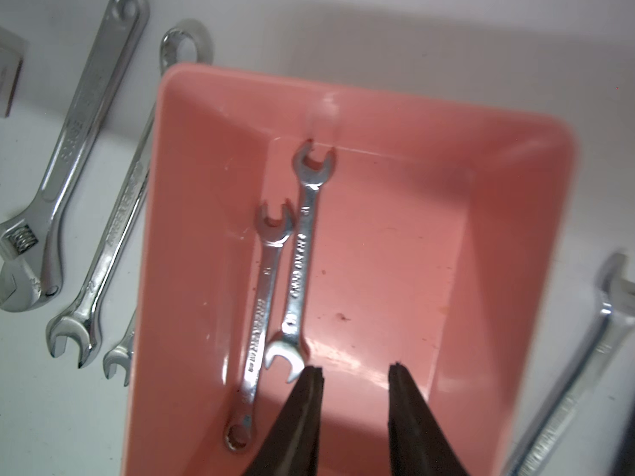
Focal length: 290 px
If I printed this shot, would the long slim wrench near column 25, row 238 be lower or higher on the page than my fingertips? higher
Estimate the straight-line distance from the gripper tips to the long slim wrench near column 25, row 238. around 28.1 cm
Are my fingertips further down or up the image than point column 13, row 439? up
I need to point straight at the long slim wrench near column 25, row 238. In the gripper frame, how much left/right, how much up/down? 24.9 cm left / 2.4 cm down
